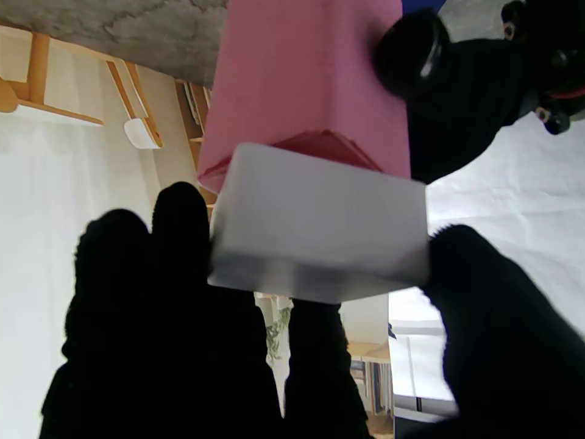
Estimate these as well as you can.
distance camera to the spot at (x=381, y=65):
13.3 cm
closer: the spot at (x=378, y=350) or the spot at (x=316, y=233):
the spot at (x=316, y=233)
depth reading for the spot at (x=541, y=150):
145.2 cm
